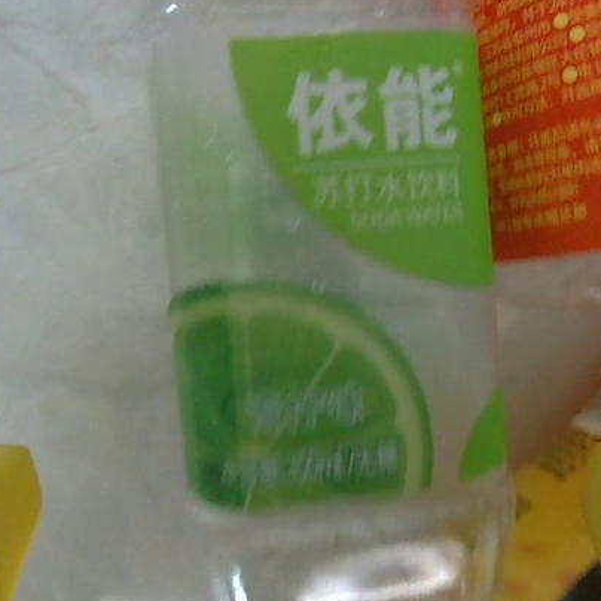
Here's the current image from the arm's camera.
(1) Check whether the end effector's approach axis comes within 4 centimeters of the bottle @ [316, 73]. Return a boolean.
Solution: False
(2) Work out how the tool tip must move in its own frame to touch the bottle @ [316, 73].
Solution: 0.1 centimeters to the right, 5.8 centimeters up, 2.2 centimeters forward
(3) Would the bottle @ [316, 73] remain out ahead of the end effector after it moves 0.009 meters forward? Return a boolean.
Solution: True
